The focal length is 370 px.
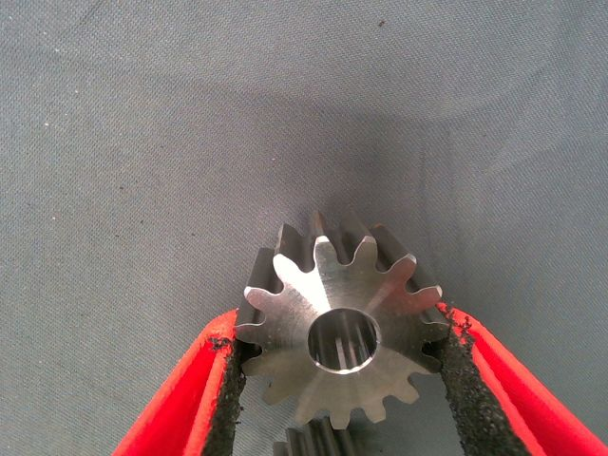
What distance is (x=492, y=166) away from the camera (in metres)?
0.14

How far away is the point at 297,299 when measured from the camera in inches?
3.04

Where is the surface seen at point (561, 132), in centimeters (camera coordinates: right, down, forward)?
(9.9, -3.6, 14.3)

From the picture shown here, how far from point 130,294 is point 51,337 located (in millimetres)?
30

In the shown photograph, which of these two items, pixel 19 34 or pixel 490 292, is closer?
pixel 19 34

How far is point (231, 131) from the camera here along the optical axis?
0.12m

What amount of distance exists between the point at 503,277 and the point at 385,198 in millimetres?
66

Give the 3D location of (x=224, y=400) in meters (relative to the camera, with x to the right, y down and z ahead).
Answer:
(-0.016, 0.034, 0.069)

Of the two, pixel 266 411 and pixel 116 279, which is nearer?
pixel 116 279

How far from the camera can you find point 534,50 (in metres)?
0.13

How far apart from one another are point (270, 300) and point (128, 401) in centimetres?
9.6

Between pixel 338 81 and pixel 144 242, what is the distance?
0.09 metres

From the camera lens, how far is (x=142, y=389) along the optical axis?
0.13m

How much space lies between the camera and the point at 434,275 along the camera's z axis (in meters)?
0.15

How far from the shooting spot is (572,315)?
0.17m

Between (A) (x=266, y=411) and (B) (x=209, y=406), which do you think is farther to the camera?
(A) (x=266, y=411)

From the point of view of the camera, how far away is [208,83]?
4.60 inches

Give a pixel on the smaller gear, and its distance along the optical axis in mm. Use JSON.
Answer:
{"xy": [323, 285], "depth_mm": 77}
